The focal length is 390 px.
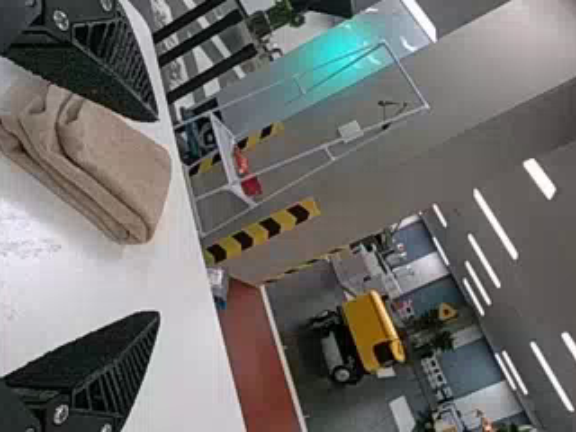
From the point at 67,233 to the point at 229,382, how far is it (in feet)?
1.025

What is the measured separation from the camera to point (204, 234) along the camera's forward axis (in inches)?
97.37

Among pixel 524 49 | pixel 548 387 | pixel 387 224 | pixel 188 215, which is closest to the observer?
pixel 188 215

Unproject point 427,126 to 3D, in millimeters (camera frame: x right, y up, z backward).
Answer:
(790, 504, -2159)

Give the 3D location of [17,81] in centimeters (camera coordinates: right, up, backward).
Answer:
(-31.5, 15.6, -47.1)

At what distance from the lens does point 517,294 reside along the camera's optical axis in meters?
6.825

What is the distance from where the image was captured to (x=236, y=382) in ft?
7.613

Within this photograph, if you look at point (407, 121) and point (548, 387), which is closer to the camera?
point (407, 121)

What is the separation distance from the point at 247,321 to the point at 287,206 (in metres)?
1.000

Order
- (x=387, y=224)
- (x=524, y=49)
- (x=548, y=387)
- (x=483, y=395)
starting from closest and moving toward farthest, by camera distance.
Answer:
(x=524, y=49) → (x=387, y=224) → (x=548, y=387) → (x=483, y=395)

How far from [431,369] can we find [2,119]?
15.158 metres

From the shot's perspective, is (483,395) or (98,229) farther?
(483,395)

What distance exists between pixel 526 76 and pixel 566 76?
0.187 meters

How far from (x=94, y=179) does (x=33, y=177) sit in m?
0.057

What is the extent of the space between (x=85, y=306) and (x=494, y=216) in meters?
6.576

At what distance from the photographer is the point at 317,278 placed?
5.504 meters

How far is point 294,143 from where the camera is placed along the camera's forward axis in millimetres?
2482

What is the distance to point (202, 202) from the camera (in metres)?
2.538

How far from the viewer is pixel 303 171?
237.4cm

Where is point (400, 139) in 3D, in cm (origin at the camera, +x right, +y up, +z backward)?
(64.6, 43.8, -219.7)

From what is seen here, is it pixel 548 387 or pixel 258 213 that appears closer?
pixel 258 213

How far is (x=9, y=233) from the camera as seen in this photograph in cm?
36.9

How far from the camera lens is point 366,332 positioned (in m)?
3.912
